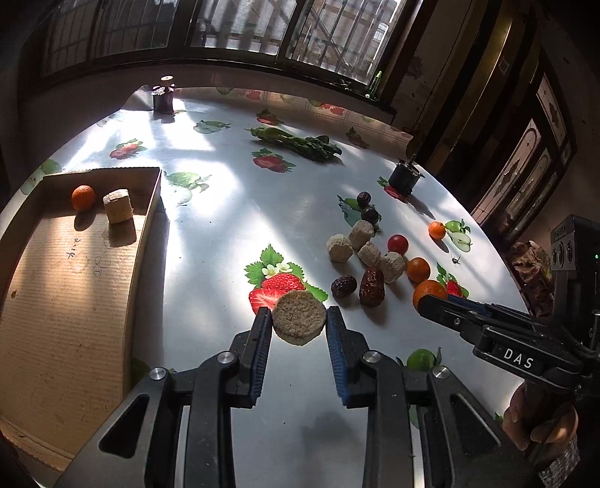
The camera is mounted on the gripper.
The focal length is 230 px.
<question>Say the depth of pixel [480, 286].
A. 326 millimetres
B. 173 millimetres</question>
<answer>A</answer>
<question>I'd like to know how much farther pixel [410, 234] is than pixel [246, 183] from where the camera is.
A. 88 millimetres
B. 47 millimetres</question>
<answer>B</answer>
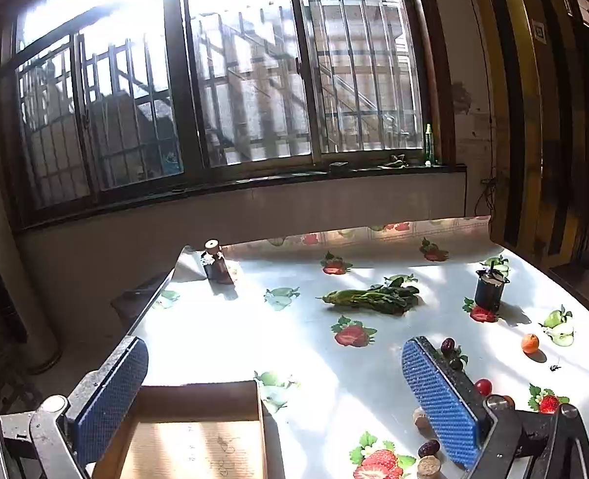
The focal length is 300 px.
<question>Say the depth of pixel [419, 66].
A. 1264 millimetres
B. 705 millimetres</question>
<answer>A</answer>
